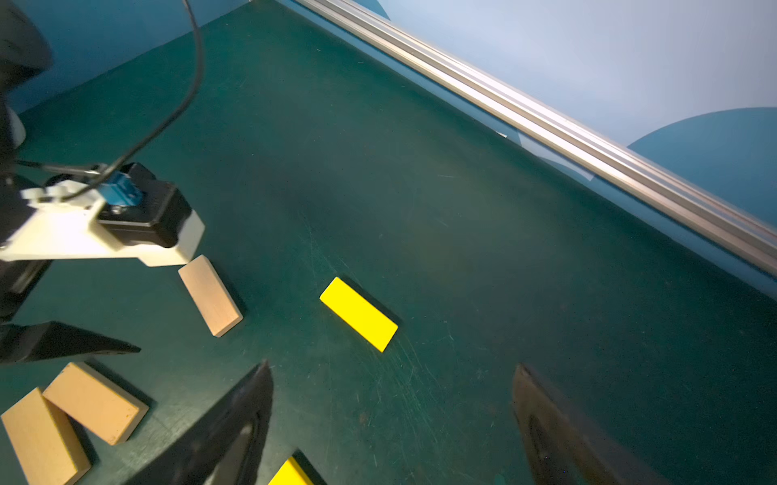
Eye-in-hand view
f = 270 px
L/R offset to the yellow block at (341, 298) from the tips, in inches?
left 2.2 inches

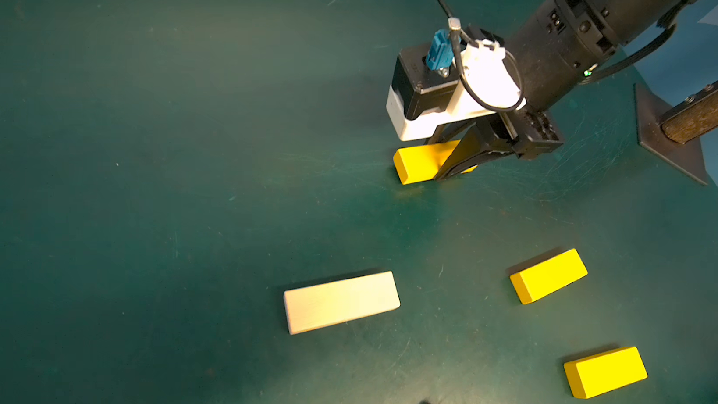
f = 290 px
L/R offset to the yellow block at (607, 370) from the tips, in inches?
right 8.7 inches

